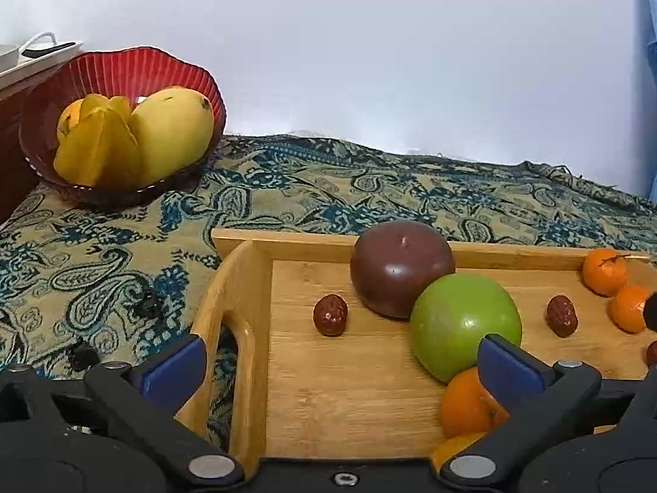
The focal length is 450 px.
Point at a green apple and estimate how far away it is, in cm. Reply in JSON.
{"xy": [464, 307], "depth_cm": 20.5}
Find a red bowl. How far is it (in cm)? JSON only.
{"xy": [133, 73], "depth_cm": 45.4}
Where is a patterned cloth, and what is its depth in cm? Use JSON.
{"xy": [64, 272], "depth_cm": 27.8}
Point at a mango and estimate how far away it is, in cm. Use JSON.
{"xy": [173, 127], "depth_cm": 35.8}
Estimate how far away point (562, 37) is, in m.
0.583
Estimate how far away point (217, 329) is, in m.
0.201
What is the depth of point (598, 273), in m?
0.305
